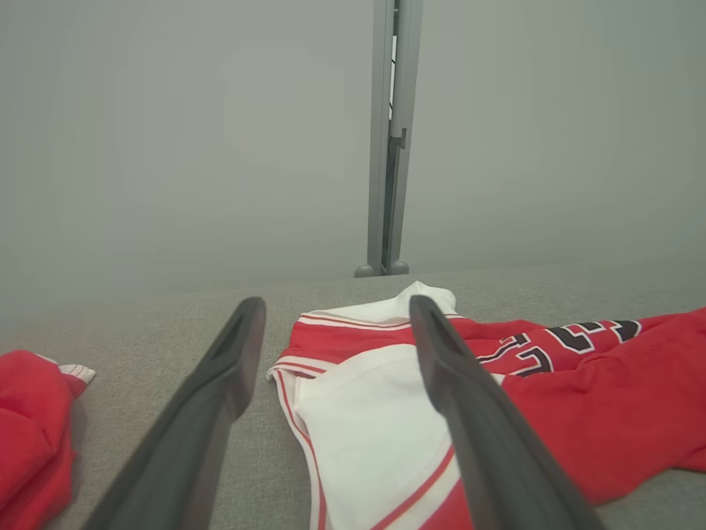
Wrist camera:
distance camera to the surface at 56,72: 0.534 m
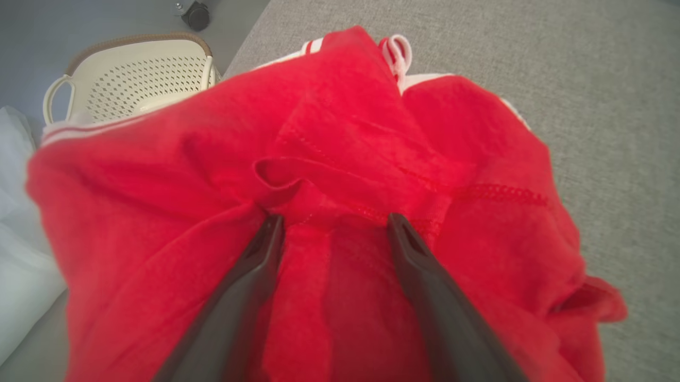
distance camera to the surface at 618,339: 0.112 m
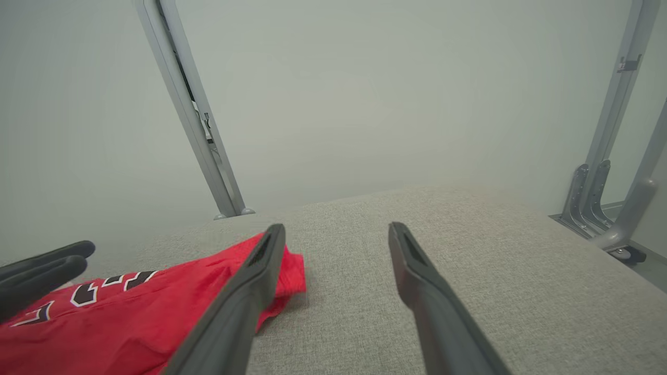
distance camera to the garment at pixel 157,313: 0.205 m
